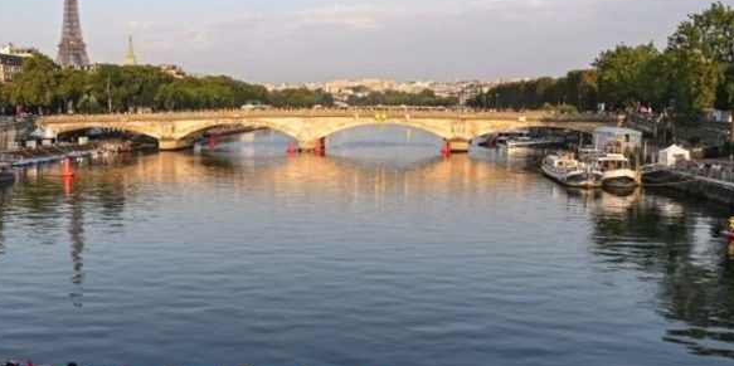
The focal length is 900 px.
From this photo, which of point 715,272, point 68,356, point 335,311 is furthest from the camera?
point 715,272

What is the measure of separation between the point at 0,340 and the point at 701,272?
39.7 m

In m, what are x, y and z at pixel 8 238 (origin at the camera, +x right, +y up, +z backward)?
(-26.72, -4.16, -65.23)

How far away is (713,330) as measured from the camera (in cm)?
4283

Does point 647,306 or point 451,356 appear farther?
point 647,306

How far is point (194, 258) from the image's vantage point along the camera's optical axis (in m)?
57.4

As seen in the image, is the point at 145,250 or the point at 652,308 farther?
the point at 145,250

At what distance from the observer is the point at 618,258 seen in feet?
198

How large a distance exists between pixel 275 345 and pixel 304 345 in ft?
4.01

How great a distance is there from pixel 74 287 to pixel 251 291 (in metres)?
9.92

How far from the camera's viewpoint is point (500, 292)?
1939 inches

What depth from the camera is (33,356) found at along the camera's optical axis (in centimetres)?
3564

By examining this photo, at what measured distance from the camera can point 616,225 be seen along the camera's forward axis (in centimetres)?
7524

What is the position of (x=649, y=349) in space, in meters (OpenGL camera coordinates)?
(11.75, -6.96, -39.42)

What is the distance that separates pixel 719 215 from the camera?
7979 centimetres

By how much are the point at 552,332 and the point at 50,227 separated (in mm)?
44838

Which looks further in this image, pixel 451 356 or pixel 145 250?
pixel 145 250

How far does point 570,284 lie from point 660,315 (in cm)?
700

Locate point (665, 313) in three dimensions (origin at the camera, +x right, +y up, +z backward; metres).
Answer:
(14.39, -6.34, -45.65)

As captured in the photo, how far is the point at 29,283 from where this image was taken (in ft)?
162

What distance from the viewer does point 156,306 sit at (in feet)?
146

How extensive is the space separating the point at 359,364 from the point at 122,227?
132 ft

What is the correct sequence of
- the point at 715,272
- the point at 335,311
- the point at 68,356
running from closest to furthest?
the point at 68,356 < the point at 335,311 < the point at 715,272
